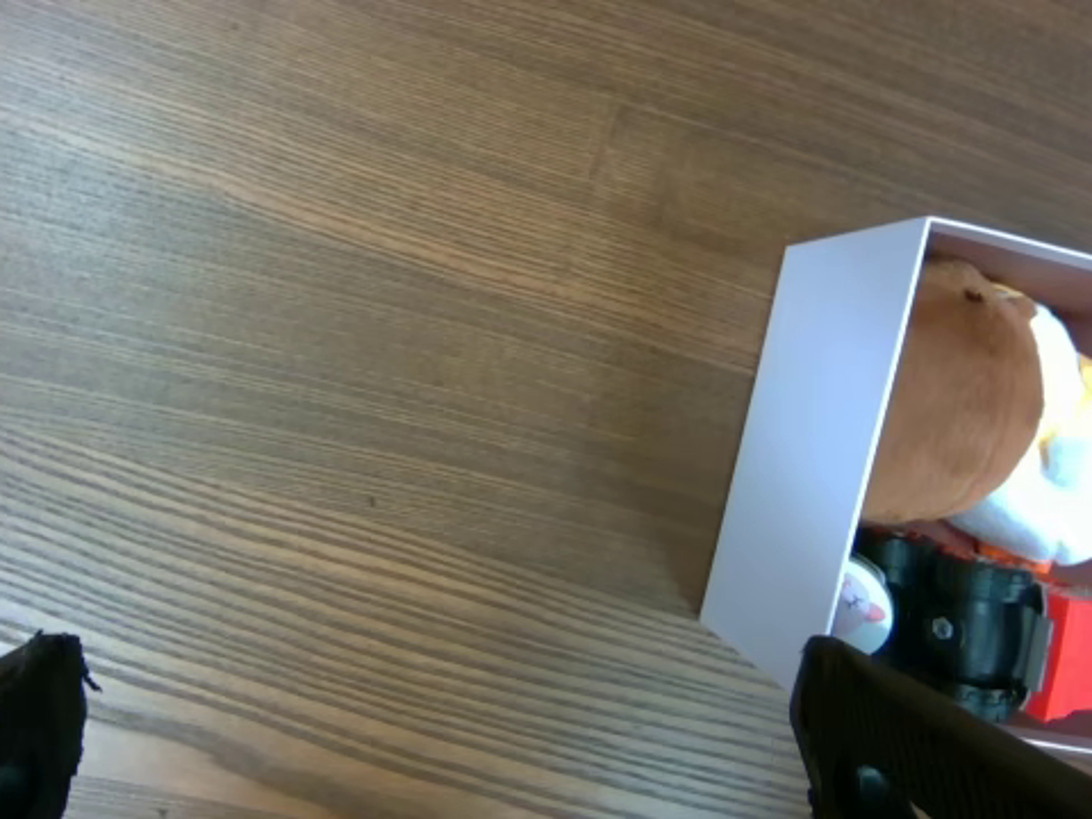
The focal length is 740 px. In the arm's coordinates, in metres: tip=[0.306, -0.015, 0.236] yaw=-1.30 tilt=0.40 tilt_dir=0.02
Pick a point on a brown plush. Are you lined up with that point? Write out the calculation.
Brown plush: pixel (968, 401)
Where the gripper would land: (385, 445)
Offset right in the picture ~ 0.219 m
Offset up in the picture ~ 0.026 m
Picture right, in the arm's axes = (cos(yaw), sin(yaw)) = (cos(-1.30), sin(-1.30)) = (0.267, -0.964)
Picture up, in the arm's axes = (-sin(yaw), cos(yaw)) = (0.964, 0.267)
Move = offset right * picture right + offset up * picture up = 0.219 * (0.267, -0.964) + 0.026 * (0.964, 0.267) = (0.084, -0.204) m
New position = tip + move = (0.306, -0.015) + (0.084, -0.204) = (0.390, -0.219) m
Distance to move = sqrt(0.084**2 + (-0.204)**2) = 0.221 m
Lined up (within 0.02 m)? 0.221 >= 0.02, so no
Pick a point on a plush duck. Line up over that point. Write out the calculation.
Plush duck: pixel (1084, 492)
Where the gripper would land: (385, 445)
Offset right in the picture ~ 0.293 m
Offset up in the picture ~ -0.013 m
Picture right, in the arm's axes = (cos(yaw), sin(yaw)) = (cos(-1.30), sin(-1.30)) = (0.267, -0.964)
Picture up, in the arm's axes = (-sin(yaw), cos(yaw)) = (0.964, 0.267)
Move = offset right * picture right + offset up * picture up = 0.293 * (0.267, -0.964) + (-0.013) * (0.964, 0.267) = (0.066, -0.286) m
New position = tip + move = (0.306, -0.015) + (0.066, -0.286) = (0.372, -0.301) m
Distance to move = sqrt(0.066**2 + (-0.286)**2) = 0.294 m
Lined up before the move (within 0.02 m)? 0.294 >= 0.02, so no
